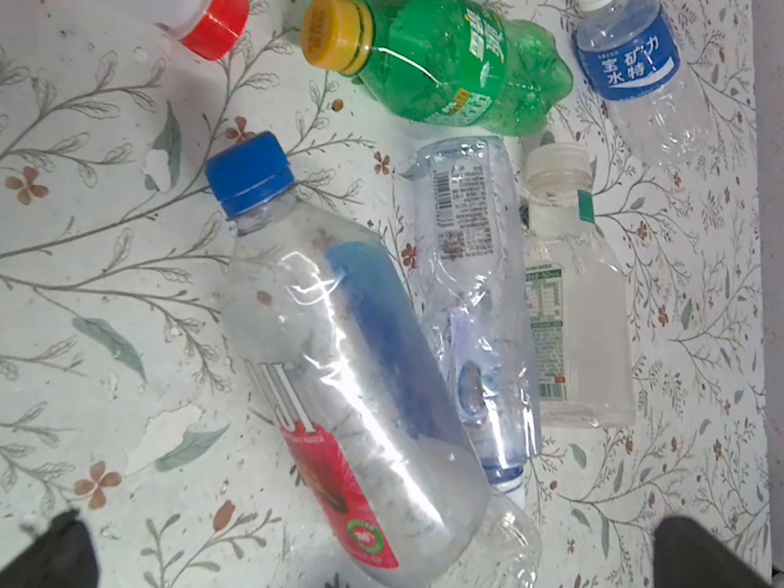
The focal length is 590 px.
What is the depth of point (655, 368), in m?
0.488
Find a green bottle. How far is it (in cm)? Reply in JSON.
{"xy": [457, 66], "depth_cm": 27.7}
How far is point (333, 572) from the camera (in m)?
0.273
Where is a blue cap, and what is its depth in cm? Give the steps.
Pixel: (252, 168)
Endpoints: (213, 192), (285, 156)
Size in pixels = √((285 − 213)² + (192 − 156)²) = 80 px
Actual size ≈ 2.9 cm
Depth = focal length × actual size / size in pixels = 590 × 2.9 / 80 = 21.4 cm
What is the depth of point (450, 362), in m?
0.293
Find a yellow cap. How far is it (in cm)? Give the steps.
Pixel: (340, 18)
Endpoints: (303, 23), (371, 44)
Size in pixels = √((371 − 303)² + (44 − 23)²) = 71 px
Actual size ≈ 3.1 cm
Depth = focal length × actual size / size in pixels = 590 × 3.1 / 71 = 25.8 cm
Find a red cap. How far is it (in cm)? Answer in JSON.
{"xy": [211, 40], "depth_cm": 23.0}
